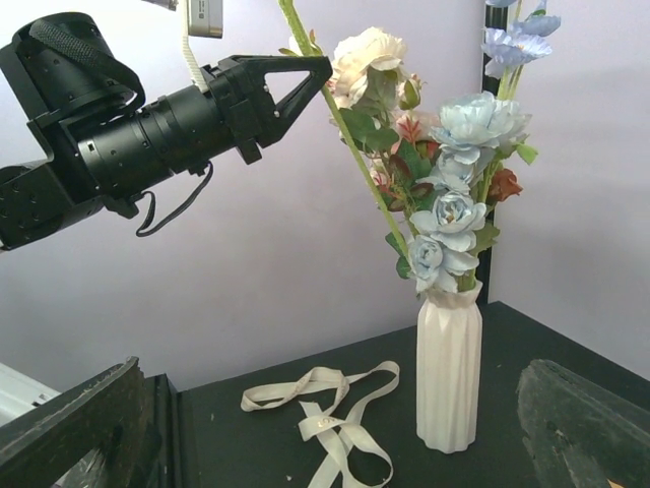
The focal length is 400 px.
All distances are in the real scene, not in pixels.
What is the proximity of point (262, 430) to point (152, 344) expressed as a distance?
27.3cm

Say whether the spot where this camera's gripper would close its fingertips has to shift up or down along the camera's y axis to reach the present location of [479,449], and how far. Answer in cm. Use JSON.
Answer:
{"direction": "down", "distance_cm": 24.5}

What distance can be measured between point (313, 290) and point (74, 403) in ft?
2.450

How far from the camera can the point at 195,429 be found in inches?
24.10

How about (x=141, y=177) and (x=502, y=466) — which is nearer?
(x=141, y=177)

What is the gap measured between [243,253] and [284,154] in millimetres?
198

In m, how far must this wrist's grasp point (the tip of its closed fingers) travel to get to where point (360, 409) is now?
0.572

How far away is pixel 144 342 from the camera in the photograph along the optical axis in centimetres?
72.1

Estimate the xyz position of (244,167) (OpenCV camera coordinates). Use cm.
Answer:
(-13.4, -13.6, 69.7)

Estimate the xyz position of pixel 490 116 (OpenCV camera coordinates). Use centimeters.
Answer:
(14.4, -11.0, 33.7)

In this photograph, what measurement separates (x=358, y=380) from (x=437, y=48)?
2.101ft

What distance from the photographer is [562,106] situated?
696 millimetres

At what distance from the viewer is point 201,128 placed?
29.7 cm

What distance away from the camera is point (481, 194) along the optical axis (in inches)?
16.62

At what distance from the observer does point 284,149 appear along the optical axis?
0.713 m

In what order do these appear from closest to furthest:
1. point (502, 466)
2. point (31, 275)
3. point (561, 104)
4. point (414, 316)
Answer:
point (502, 466) < point (31, 275) < point (561, 104) < point (414, 316)

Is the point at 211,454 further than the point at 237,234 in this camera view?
No

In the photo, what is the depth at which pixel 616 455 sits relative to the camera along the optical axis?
0.208 ft

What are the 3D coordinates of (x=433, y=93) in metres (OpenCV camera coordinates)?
(0.223, -0.302, 0.786)

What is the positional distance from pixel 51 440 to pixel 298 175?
2.264ft

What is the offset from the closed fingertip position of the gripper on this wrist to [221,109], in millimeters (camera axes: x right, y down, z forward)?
(-72, -129, 183)

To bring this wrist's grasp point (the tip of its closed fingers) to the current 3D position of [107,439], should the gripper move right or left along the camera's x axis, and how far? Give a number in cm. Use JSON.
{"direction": "left", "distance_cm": 4.7}

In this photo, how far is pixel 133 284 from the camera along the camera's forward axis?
686mm

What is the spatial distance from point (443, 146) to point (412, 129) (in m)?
0.081

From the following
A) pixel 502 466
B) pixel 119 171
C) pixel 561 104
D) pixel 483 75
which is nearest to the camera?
pixel 119 171

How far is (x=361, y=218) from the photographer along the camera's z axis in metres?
0.807

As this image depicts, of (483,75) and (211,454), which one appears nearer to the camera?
(211,454)
